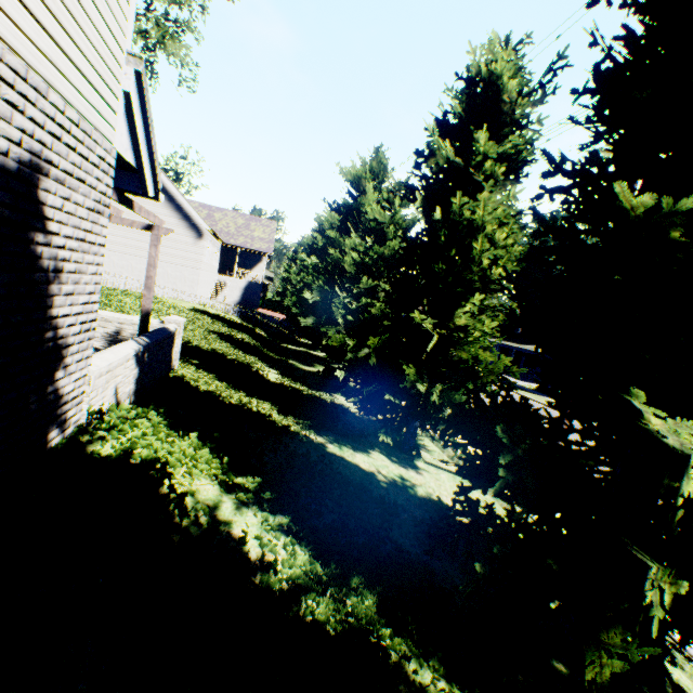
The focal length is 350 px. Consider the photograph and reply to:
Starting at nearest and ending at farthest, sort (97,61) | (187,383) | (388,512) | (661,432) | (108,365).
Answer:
1. (661,432)
2. (97,61)
3. (108,365)
4. (388,512)
5. (187,383)

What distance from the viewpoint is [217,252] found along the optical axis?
117ft

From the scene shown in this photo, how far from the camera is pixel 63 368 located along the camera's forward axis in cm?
382

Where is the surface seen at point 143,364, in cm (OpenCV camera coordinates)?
(-383, 34, 654)

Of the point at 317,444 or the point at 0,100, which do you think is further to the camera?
the point at 317,444

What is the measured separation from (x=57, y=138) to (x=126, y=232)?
28.4m

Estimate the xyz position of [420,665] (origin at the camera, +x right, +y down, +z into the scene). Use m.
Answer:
(0.66, 2.82, 3.07)

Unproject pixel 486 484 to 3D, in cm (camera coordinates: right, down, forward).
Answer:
(176, 173, 435)

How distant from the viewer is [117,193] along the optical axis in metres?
5.03

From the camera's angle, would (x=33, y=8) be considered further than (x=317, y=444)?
No

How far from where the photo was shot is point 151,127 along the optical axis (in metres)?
4.58

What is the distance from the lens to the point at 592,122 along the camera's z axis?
4.40 m

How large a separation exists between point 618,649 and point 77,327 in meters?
5.79

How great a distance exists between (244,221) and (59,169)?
135ft

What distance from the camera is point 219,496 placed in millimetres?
4219

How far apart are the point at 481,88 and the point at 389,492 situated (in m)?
9.10

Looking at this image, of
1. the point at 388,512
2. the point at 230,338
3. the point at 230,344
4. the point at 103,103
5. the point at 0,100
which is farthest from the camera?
the point at 230,338

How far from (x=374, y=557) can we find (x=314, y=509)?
42.4 inches

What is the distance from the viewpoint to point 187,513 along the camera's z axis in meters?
2.98

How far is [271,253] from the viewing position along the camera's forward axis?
38562 millimetres

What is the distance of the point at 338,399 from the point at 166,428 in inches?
352

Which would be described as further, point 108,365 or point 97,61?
point 108,365

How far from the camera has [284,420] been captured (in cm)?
892
